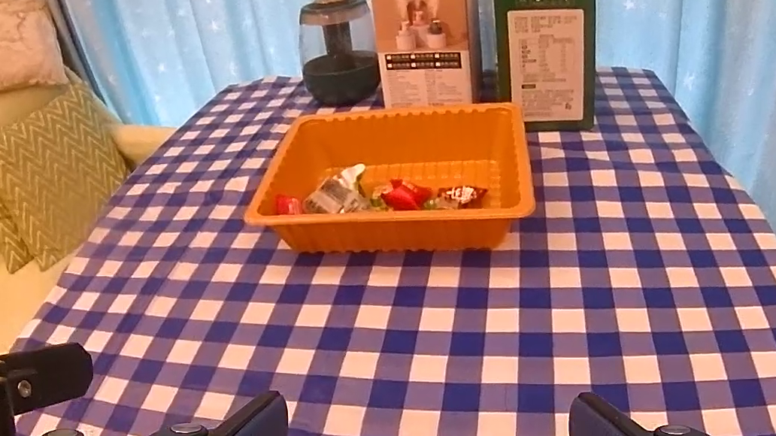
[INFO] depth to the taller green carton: 61.9 cm.
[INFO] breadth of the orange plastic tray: 27.5 cm.
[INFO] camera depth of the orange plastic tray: 66.5 cm.
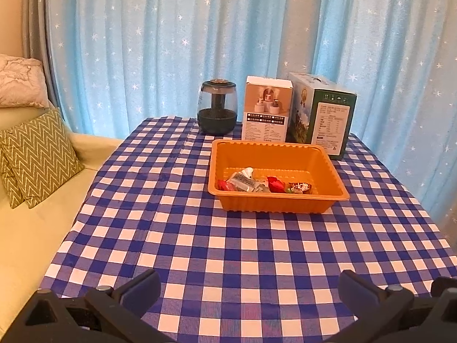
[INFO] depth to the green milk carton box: 67.0 cm.
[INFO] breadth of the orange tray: 27.6 cm.
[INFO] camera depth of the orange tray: 66.9 cm.
